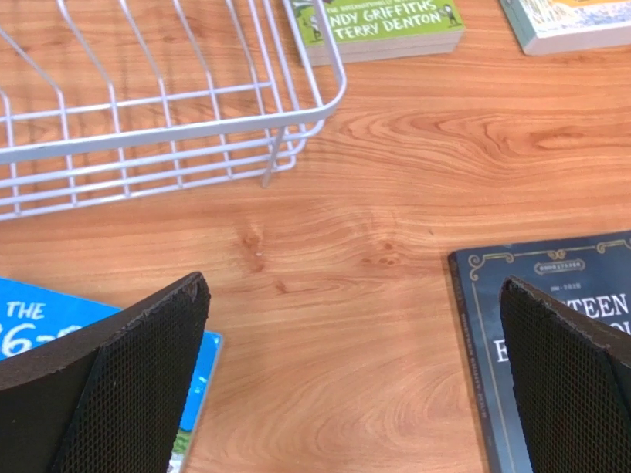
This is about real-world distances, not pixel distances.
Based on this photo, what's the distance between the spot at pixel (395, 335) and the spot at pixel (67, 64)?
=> ~28.9cm
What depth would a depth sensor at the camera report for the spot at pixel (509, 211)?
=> ~36.5cm
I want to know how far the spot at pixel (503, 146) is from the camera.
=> ~38.2cm
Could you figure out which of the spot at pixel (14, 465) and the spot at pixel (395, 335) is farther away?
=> The spot at pixel (395, 335)
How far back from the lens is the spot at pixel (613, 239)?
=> ~34.1cm
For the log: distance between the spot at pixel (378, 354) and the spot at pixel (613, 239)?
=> ~18.9cm
